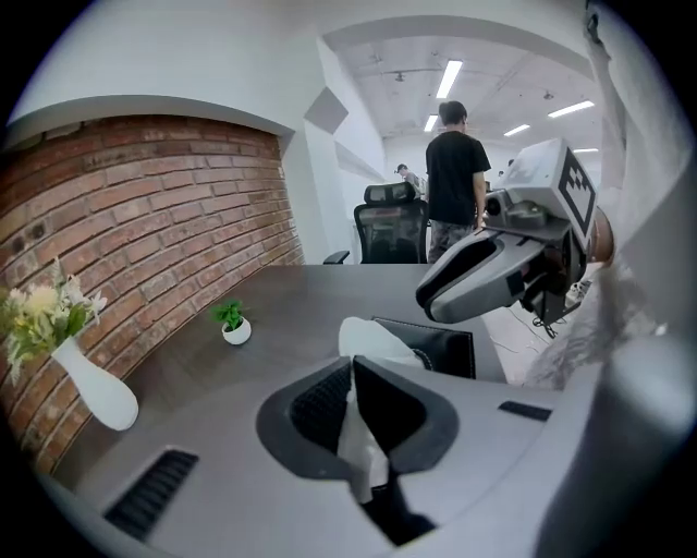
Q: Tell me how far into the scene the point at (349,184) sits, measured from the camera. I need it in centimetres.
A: 205.7 cm
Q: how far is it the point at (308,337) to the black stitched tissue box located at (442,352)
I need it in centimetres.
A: 25.5 cm
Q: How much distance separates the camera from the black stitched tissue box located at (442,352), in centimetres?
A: 14.8 cm
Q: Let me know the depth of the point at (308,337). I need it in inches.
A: 12.7 in
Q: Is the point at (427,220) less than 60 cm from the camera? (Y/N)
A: N
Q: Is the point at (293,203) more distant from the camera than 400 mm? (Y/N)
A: Y
